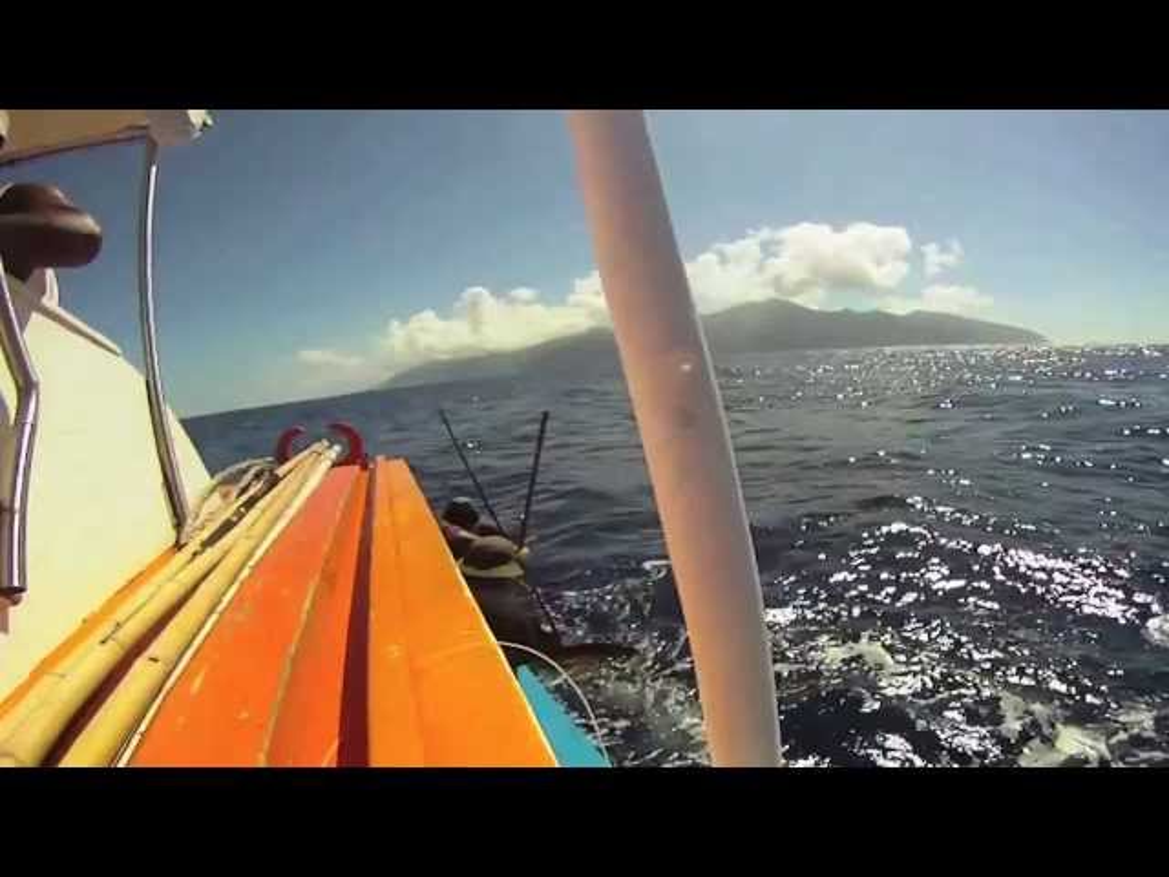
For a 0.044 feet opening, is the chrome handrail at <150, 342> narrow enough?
no

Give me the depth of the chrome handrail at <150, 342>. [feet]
about 6 feet

